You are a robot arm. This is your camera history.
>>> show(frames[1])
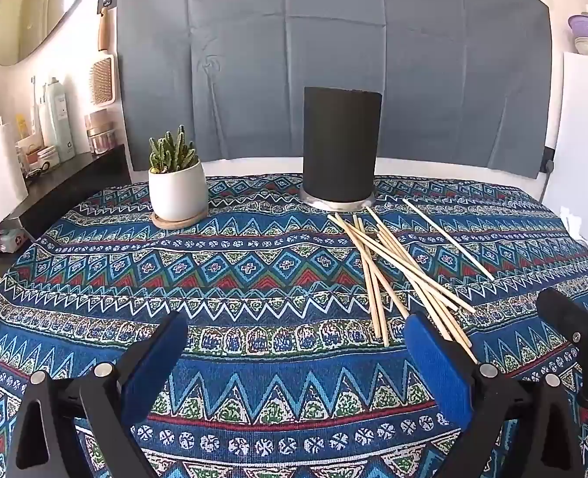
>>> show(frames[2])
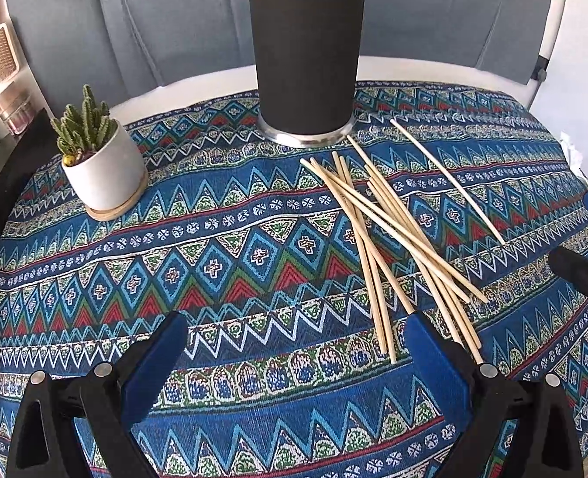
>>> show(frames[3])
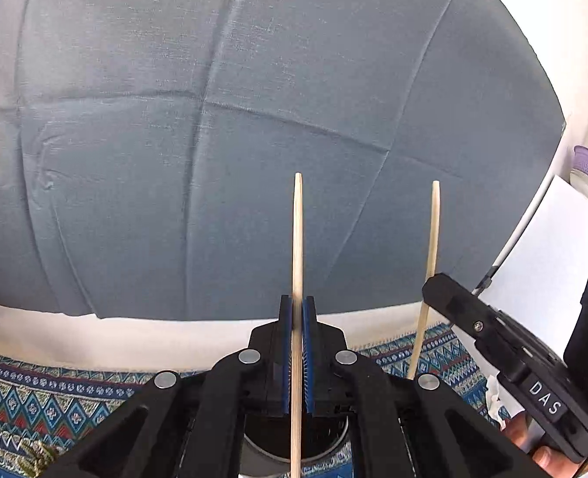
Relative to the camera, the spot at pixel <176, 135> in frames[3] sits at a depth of 8.1 inches.
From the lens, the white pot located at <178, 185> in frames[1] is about 11.6 inches away.
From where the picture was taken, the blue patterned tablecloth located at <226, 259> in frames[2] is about 8.0 inches away.
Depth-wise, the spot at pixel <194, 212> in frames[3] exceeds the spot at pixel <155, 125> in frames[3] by 2.6 inches.
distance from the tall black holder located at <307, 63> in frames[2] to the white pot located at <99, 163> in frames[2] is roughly 7.8 inches
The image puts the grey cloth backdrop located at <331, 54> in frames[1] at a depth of 17.5 inches.
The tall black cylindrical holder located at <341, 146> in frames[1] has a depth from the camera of 12.7 inches.
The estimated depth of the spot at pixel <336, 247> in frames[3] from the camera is 14.2 inches.
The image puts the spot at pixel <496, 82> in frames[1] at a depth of 17.7 inches.
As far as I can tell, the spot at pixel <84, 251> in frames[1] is 10.8 inches from the camera.
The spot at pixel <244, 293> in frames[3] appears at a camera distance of 14.4 inches.
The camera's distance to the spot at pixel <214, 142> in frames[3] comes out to 8.8 inches.
